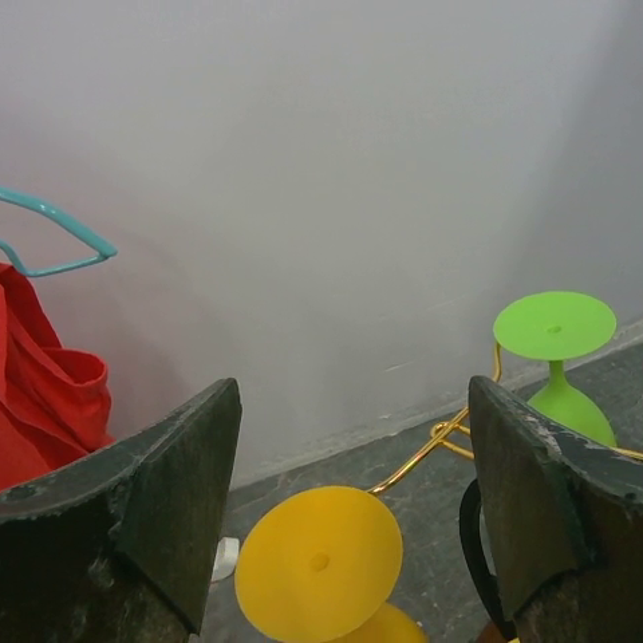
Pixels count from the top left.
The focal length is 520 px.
Was the camera aimed too far left to have the green disc centred?
[A] no
[B] yes
B
Turning the picture 90 degrees clockwise into portrait, which half would hold the green disc, the top or bottom?
[A] top
[B] bottom
B
If I pad the canvas so the red cloth located at 18,405 ends up centred, which side needs the extra padding, left or right?
[A] right
[B] left
B
